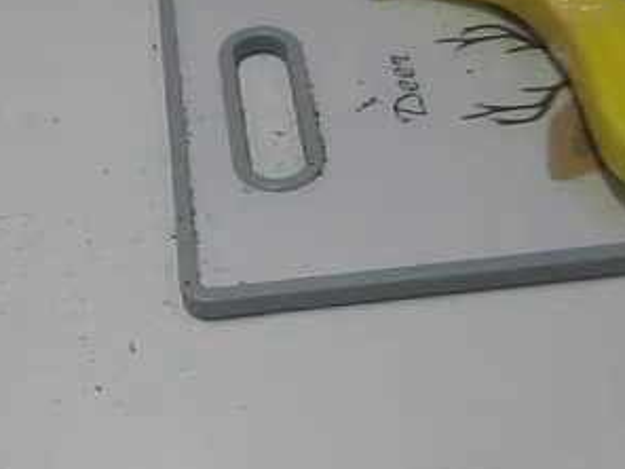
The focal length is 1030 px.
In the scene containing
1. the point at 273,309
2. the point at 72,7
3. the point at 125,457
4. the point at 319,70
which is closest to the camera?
the point at 125,457

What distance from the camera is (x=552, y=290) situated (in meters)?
0.423

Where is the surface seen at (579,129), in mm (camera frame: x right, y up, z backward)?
(115, 45, -472)

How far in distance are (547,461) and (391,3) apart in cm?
26.2

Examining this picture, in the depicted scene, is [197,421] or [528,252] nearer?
[197,421]

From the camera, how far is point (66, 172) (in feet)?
1.568

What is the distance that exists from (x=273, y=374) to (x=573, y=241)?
0.133 metres

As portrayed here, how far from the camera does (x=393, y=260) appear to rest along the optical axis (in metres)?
0.429

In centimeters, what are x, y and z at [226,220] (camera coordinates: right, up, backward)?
(-3.7, 0.6, -44.9)

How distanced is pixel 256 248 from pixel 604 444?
0.156 metres

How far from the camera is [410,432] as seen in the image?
38.0cm

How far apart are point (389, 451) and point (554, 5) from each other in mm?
227

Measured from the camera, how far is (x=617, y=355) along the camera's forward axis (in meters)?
0.398

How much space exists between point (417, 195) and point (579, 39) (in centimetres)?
9.9

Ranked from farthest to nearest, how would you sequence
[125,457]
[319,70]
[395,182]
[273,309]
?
[319,70], [395,182], [273,309], [125,457]

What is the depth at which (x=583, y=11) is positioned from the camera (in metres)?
0.478

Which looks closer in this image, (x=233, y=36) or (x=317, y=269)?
(x=317, y=269)

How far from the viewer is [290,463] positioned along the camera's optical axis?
37.3cm

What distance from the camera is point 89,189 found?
47.0 cm

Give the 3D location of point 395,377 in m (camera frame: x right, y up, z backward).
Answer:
(0.031, -0.054, -0.396)

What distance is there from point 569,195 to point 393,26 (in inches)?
5.35

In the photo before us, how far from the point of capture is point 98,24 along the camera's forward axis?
55.0 centimetres

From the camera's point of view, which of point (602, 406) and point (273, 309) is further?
point (273, 309)
